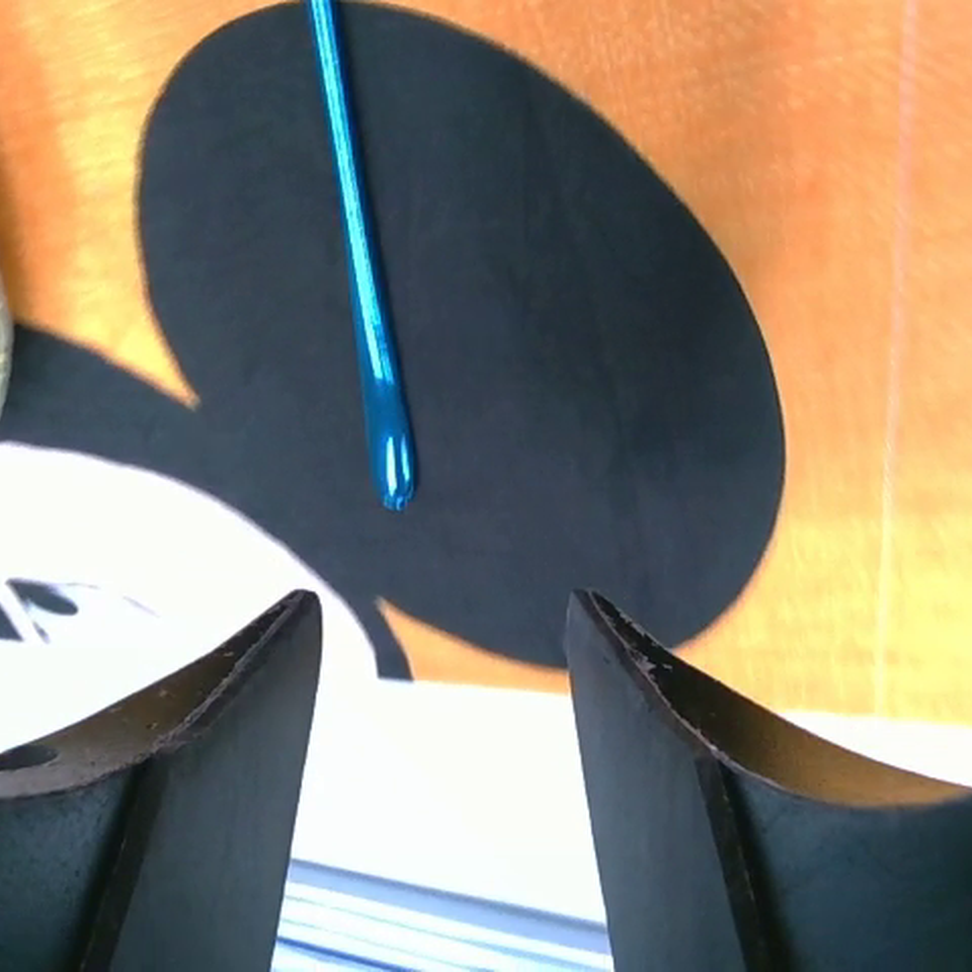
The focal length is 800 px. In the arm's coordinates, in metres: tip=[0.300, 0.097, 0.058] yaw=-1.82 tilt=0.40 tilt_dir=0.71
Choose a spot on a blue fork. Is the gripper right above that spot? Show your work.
Blue fork: at (391, 454)
Spot straight below the gripper: (504, 475)
Gap right in the image ~ -0.027 m
Gap up in the image ~ 0.000 m
Image right, in the arm's axes = (cos(yaw), sin(yaw)) = (cos(-1.82), sin(-1.82)) = (-0.247, -0.969)
Image up, in the arm's axes = (-sin(yaw), cos(yaw)) = (0.969, -0.247)
Move = gap right * image right + gap up * image up = -0.027 * (-0.247, -0.969) + 0.000 * (0.969, -0.247) = (0.007, 0.026) m
Goal = tip + move = (0.300, 0.097) + (0.007, 0.026) = (0.307, 0.123) m
Distance to move = sqrt(0.007**2 + 0.026**2) = 0.027 m
Lined up (within 0.02 m)? 0.027 >= 0.02, so no
